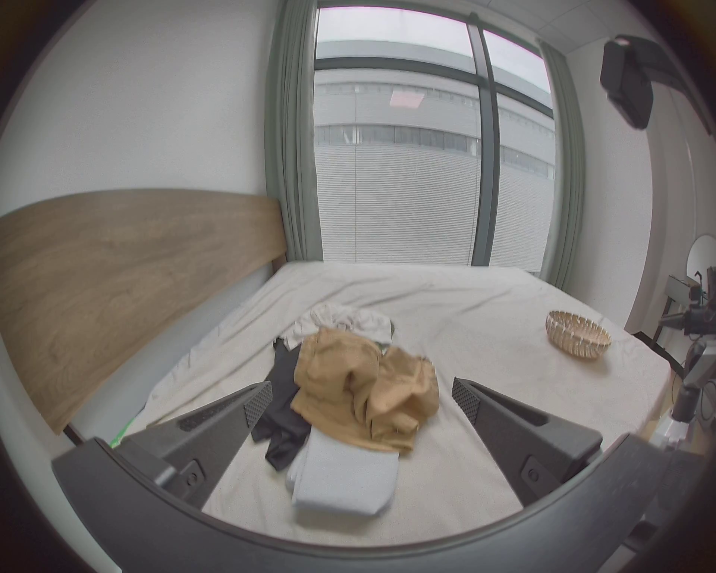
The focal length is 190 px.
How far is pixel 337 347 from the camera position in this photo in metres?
0.338

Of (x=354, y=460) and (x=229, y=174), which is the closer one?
(x=354, y=460)

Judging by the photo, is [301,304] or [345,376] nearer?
[345,376]

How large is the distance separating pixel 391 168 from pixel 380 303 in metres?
1.089

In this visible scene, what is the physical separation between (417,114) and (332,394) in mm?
1800

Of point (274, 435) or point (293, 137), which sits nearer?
point (274, 435)

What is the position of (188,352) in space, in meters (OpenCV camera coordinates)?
(-0.539, 0.210, 0.477)

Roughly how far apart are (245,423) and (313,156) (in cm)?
146.2

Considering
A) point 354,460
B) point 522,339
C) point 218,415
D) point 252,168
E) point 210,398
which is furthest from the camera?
point 252,168

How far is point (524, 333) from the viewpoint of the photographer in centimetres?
56.2

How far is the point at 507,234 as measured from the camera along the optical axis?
1357 millimetres

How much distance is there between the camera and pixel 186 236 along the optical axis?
19.34 inches

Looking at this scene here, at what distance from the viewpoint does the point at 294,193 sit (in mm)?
1215

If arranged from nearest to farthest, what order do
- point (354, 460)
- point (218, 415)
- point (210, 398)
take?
point (218, 415) → point (354, 460) → point (210, 398)

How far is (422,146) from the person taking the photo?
123.5 centimetres

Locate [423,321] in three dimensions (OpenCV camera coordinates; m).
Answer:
(0.239, 0.127, 0.673)

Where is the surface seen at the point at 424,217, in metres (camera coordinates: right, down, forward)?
(0.531, -0.546, 1.423)

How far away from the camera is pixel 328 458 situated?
0.239 meters

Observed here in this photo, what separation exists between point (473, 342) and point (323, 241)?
1241mm

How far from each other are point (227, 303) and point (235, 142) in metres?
0.843

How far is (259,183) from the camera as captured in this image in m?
1.093

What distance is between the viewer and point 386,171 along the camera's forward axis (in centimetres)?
131.0

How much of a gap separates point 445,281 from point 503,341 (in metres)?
0.566
